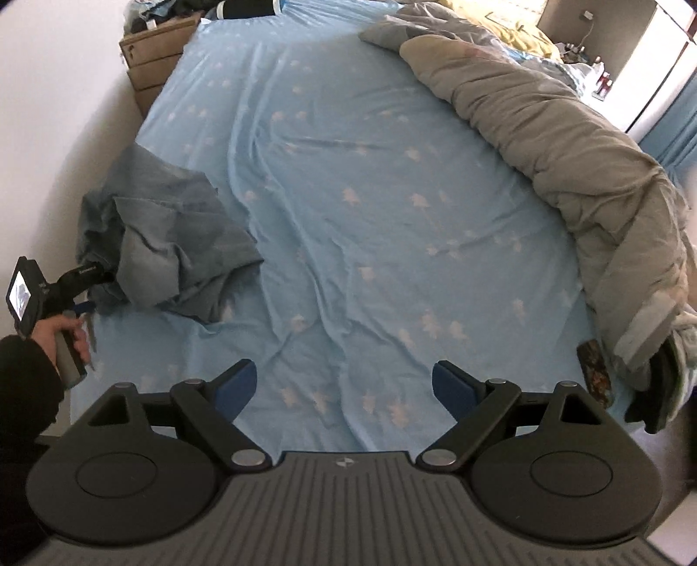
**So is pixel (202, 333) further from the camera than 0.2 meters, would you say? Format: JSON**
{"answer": true}

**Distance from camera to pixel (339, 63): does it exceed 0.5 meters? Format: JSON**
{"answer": true}

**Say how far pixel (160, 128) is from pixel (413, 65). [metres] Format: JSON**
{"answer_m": 0.673}

